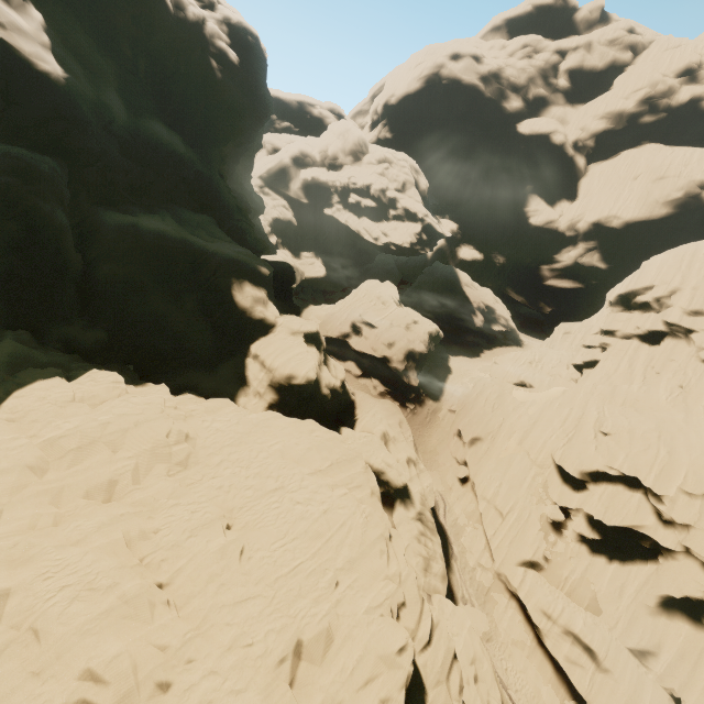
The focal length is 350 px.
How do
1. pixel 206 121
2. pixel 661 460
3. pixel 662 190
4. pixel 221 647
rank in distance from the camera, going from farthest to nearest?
pixel 662 190
pixel 206 121
pixel 661 460
pixel 221 647

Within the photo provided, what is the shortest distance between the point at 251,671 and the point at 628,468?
2935cm

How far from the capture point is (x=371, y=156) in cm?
6831

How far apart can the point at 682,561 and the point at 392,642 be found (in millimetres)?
22150

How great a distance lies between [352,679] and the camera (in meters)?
13.2

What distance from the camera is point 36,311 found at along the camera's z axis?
21.9m

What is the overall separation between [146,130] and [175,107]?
19.9 feet

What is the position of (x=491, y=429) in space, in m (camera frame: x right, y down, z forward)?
(14.91, 8.31, 37.72)

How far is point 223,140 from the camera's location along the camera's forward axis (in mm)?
37719

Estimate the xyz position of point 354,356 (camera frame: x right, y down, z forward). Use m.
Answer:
(0.37, 0.67, 47.84)

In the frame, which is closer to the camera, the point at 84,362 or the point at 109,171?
the point at 84,362

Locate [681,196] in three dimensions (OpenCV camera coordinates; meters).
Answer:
(63.88, -30.18, 68.25)

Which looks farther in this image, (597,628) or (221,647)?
(597,628)

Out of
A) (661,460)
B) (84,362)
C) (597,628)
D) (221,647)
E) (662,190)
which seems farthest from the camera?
(662,190)

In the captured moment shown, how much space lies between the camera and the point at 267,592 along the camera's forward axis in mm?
14078

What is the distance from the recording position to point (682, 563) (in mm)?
23266

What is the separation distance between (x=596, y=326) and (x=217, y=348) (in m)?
51.2

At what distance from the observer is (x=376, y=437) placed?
30.6m

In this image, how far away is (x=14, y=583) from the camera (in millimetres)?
10773

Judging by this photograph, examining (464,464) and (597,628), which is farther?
(464,464)

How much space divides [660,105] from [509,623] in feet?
354

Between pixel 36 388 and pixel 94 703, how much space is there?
13279 millimetres

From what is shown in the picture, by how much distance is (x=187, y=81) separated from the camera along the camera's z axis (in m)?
35.0
